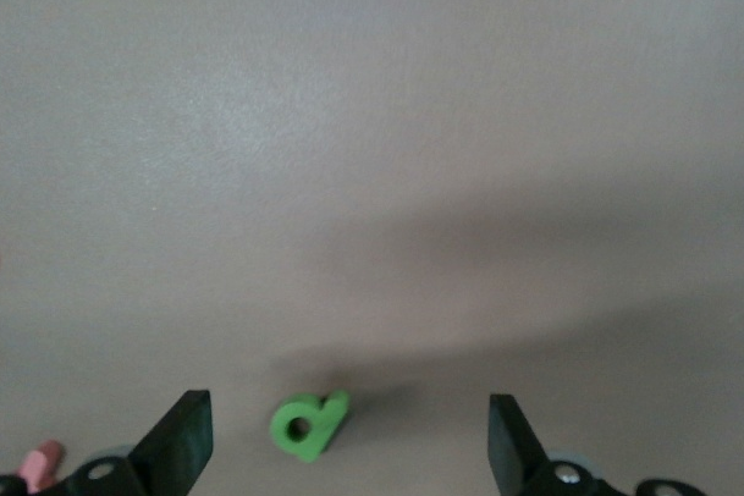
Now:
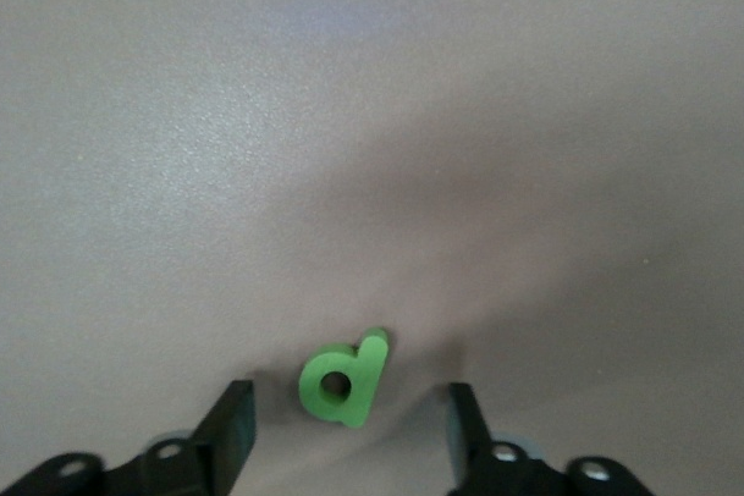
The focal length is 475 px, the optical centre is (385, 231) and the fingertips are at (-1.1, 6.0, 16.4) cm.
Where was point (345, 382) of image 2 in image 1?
[308, 426]
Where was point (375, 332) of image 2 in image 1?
[340, 394]
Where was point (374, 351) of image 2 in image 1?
[335, 409]
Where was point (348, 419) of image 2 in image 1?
[304, 454]
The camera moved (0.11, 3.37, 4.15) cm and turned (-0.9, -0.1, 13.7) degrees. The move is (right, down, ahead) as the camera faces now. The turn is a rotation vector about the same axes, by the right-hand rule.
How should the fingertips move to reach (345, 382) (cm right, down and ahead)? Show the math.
Same point in image 1: (308, 426)
Lens distortion: small
Without the rotation = (308, 426) rotated by (0.9, 0.1, -13.7) degrees = (357, 430)
Parallax in y = 430 − 382 = 48 px
Pixels from centre = 430 − 231 = 199 px
Depth = (focal length × move down − pixels from centre × move ahead) ÷ parallax = (475 × 3.37 − 199 × 4.15) ÷ 48 = (1600.75 − 825.85) ÷ 48 = 774.9 ÷ 48 = 16.1 cm
Right of the camera = (x − centre x) × depth ÷ focal length = (345 − 385) × 16.1 ÷ 475 = -1.4 cm
Down from the camera = (y − centre y) × depth ÷ focal length = (382 − 231) × 16.1 ÷ 475 = 5.1 cm
From the fingertips = (right, down, depth) − fingertips = (-1.4, 5.1, 16.1) − (-1.1, 6.0, 16.4) = (-0.3, -0.9, -0.3) cm
Would closing now pinch that exact spot? yes
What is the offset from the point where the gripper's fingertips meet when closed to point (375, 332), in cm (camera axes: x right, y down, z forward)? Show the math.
Same point in image 1: (340, 394)
Lens distortion: small
Without the rotation = (340, 394) rotated by (0.9, 0.1, -13.7) degrees = (380, 392)
Parallax in y = 392 − 332 = 60 px
Pixels from centre = 392 − 231 = 161 px
Depth = (focal length × move down − pixels from centre × move ahead) ÷ parallax = (475 × 3.37 − 161 × 4.15) ÷ 60 = (1600.75 − 668.15) ÷ 60 = 932.6 ÷ 60 = 15.5 cm
Right of the camera = (x − centre x) × depth ÷ focal length = (375 − 385) × 15.5 ÷ 475 = -0.3 cm
Down from the camera = (y − centre y) × depth ÷ focal length = (332 − 231) × 15.5 ÷ 475 = 3.3 cm
From the fingertips = (right, down, depth) − fingertips = (-0.3, 3.3, 15.5) − (-1.1, 6.0, 16.4) = (0.8, -2.7, -0.9) cm
Would closing now pinch that exact spot? no
